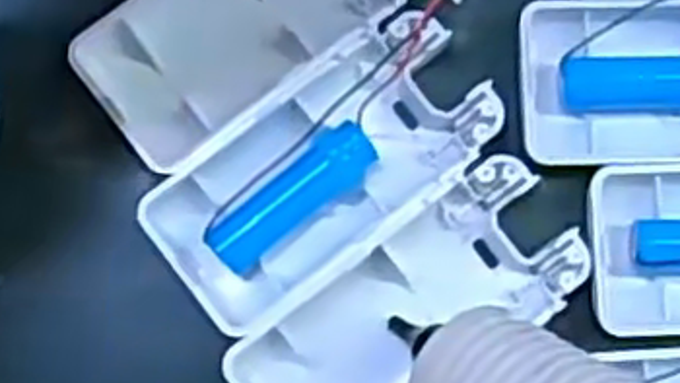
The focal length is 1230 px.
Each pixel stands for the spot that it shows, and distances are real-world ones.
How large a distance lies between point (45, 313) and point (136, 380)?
0.098 feet

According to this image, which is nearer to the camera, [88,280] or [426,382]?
[426,382]

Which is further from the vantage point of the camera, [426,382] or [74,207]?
[74,207]

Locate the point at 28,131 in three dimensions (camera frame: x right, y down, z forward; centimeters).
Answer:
(-8.4, -1.6, 33.8)

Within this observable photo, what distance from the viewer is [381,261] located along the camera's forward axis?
0.323 metres

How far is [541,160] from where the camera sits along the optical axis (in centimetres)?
32.1

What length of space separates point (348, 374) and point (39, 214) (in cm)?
9.3

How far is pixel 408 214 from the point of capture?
1.039 ft

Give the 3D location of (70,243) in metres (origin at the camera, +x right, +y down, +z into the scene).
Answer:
(-0.071, 0.014, 0.331)

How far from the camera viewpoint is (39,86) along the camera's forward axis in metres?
0.340

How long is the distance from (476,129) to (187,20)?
8.3 centimetres

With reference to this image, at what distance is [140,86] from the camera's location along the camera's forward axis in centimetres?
32.9

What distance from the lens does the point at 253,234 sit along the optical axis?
1.046 feet

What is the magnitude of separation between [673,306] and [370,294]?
8.0 cm

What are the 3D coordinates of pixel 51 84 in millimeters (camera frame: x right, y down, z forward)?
(-78, -29, 340)

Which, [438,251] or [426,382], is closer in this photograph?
[426,382]

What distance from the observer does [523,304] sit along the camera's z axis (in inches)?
12.73

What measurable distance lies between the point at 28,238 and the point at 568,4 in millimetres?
157

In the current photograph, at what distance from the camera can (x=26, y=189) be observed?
0.335m

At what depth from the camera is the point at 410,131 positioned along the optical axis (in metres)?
0.334
